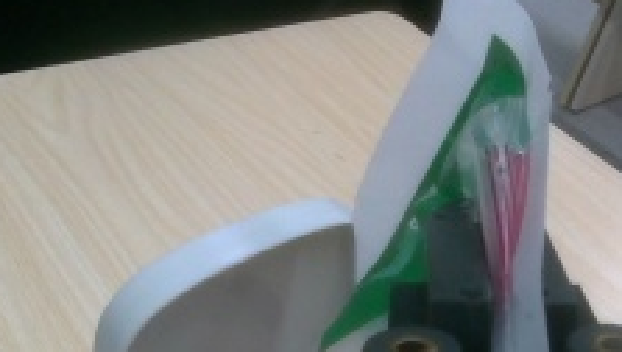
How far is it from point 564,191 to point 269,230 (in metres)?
0.383

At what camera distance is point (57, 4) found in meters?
0.922

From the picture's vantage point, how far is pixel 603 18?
5.192ft

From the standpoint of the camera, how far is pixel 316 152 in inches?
17.74

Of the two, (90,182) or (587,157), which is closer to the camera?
(90,182)

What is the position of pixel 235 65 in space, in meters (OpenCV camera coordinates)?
(-0.059, -0.090, 0.524)

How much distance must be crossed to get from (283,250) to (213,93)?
0.369m

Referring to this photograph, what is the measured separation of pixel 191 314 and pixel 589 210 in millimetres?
392

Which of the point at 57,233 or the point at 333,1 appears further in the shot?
the point at 333,1

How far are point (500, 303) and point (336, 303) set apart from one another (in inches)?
3.79

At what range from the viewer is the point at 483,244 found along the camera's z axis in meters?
0.089

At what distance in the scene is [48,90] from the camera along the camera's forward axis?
0.472 m

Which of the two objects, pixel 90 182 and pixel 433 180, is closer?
pixel 433 180

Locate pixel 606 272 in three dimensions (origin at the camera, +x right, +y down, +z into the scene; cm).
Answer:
(20.6, 6.7, 39.2)

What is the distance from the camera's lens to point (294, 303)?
0.157m

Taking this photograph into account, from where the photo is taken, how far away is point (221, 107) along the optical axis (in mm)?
478

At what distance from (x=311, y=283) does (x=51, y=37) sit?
0.899m

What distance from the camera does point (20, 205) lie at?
1.260 ft

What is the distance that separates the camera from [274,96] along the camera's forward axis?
499 millimetres

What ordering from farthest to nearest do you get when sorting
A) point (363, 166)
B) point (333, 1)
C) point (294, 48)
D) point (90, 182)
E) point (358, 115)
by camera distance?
point (333, 1)
point (294, 48)
point (358, 115)
point (363, 166)
point (90, 182)

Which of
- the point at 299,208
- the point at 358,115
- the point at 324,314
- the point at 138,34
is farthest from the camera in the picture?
the point at 138,34

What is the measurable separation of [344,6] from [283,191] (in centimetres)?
93.4

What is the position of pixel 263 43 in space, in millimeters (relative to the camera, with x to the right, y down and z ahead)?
(-39, -117, 559)
